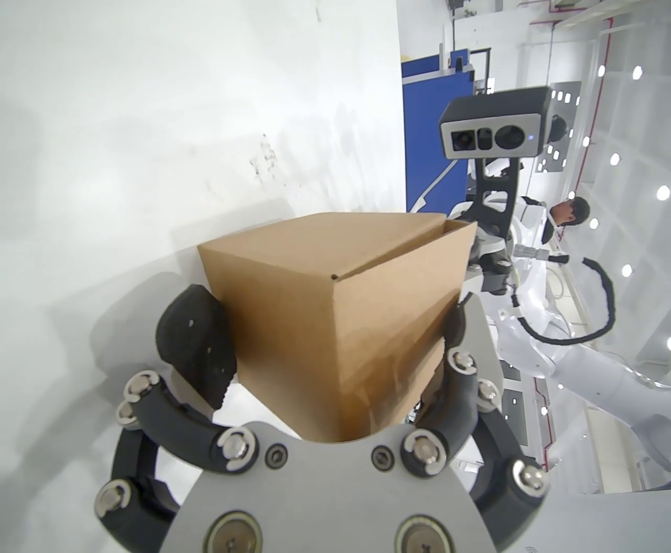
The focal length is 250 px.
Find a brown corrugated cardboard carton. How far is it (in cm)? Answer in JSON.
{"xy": [336, 304], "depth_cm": 6.7}
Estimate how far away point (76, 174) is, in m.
0.069
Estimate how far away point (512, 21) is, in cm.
474.8
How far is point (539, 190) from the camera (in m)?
6.045
